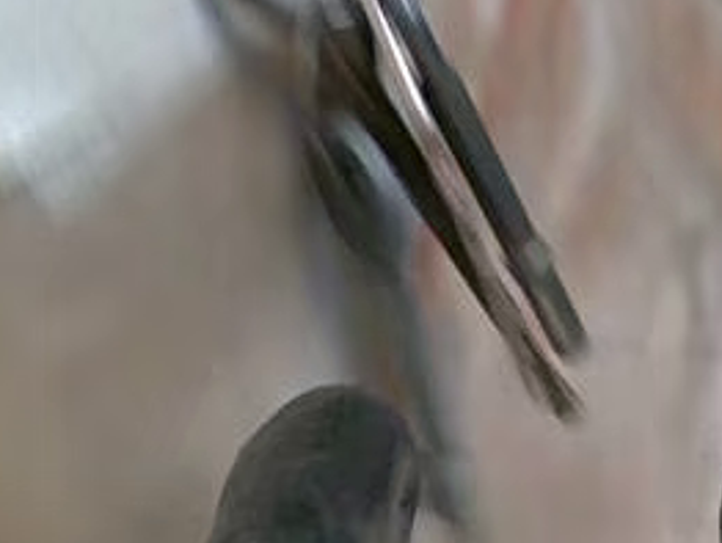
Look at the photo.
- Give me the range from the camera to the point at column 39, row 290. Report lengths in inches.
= 4.2
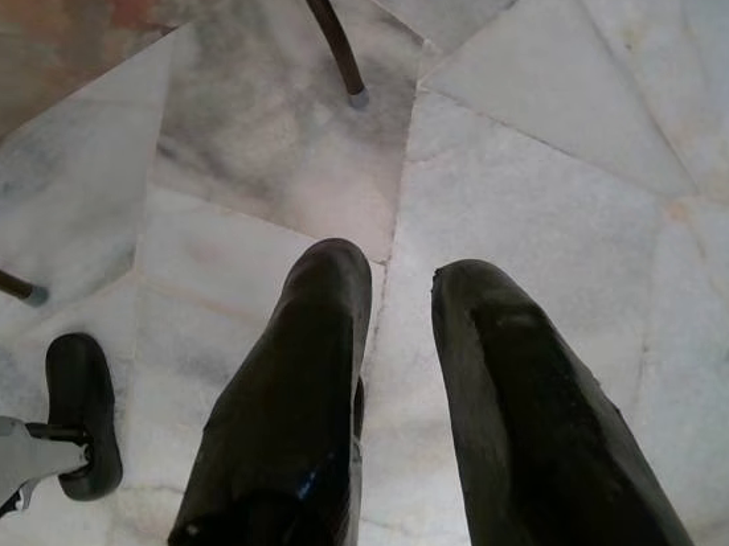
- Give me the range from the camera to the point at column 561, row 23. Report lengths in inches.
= 26.7
